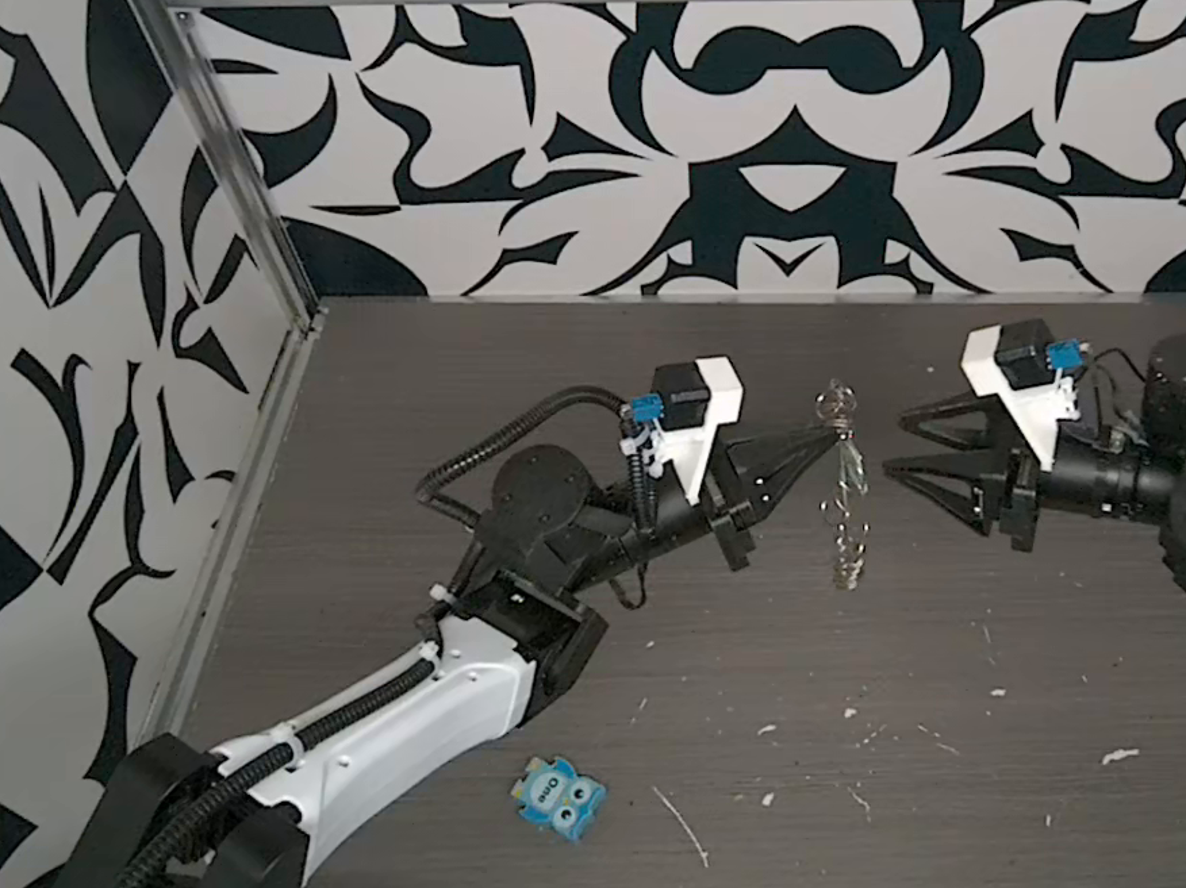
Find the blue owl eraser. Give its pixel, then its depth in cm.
(555, 794), 85.0 cm
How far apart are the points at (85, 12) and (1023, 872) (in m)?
1.070
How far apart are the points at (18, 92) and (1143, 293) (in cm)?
116.4
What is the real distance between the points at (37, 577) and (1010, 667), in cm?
82.7
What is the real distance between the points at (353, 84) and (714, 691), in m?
0.705
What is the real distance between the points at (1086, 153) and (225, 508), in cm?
101.4
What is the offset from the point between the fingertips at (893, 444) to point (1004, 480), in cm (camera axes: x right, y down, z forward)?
5.7, 1.9, -7.3
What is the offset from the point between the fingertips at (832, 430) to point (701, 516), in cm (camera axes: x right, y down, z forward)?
-8.6, 5.4, -3.1
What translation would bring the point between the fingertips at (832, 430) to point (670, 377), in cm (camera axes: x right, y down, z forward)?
-10.2, -3.3, -8.4
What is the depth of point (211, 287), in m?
1.089
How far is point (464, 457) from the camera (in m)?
0.505
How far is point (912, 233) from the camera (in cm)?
121.1
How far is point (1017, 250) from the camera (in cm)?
122.3
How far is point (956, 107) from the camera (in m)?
1.076
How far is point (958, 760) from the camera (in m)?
0.887
